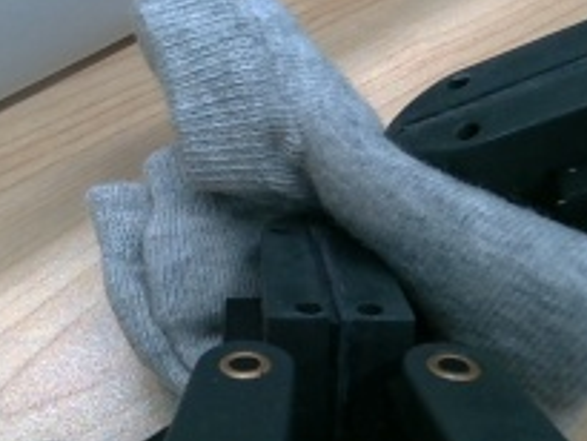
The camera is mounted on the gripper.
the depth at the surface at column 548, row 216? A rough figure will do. Roughly 0.08m from the viewpoint.
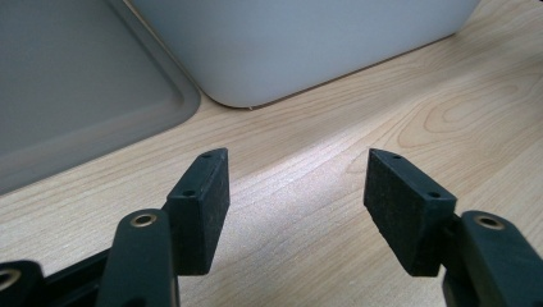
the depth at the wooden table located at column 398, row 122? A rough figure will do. Roughly 0.19m from the viewpoint.
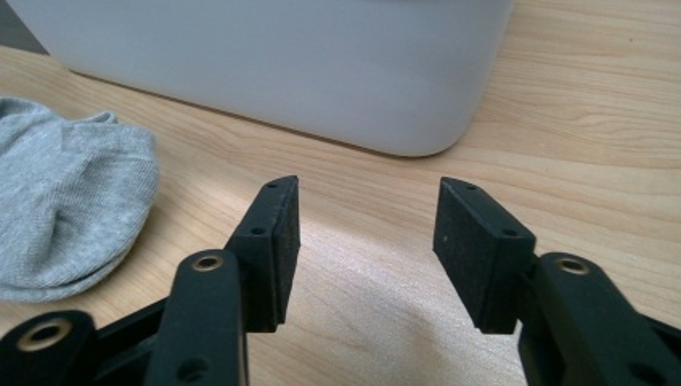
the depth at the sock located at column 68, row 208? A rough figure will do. Roughly 0.14m from the viewpoint.
